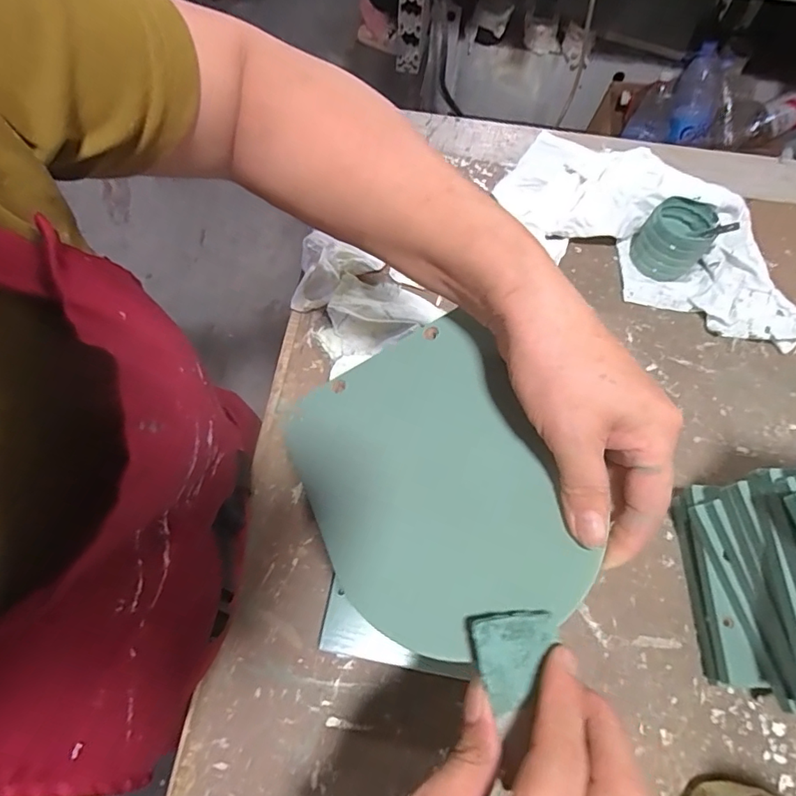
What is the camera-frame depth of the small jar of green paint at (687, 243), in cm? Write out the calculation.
Opposite edges: (638, 271), (711, 204)
Actual size parallel to the image plane: about 10.5 cm
Size in the image = sqrt((711 - 638)^2 + (271 - 204)^2) = 99 px
Focal length: about 510 px
Depth = focal length * actual size / size in the image = 510 * 10.5 / 99 = 54.1 cm
